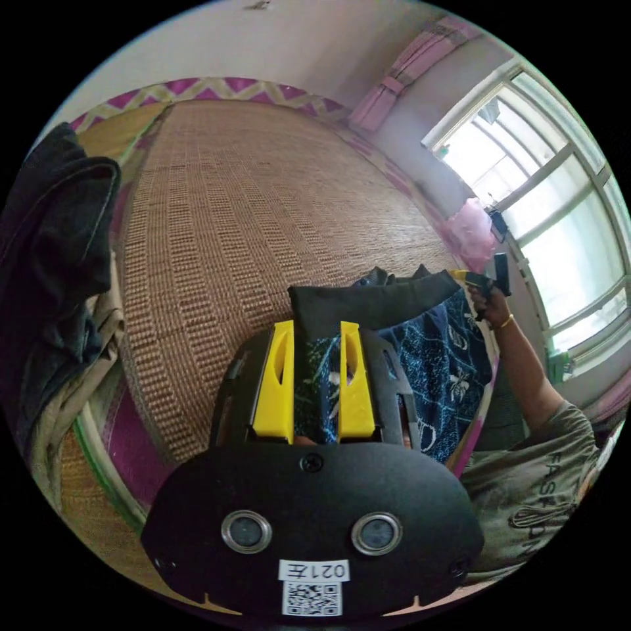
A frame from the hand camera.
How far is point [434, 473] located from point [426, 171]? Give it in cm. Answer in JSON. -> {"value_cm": 180.3}
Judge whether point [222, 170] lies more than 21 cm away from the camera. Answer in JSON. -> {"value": true}
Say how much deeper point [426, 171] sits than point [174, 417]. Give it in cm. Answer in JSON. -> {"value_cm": 91.1}
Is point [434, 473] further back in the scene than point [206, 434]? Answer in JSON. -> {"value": false}
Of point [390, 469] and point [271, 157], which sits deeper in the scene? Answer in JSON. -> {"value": "point [271, 157]"}
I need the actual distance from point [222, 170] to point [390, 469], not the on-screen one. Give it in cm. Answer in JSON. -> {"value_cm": 49.4}
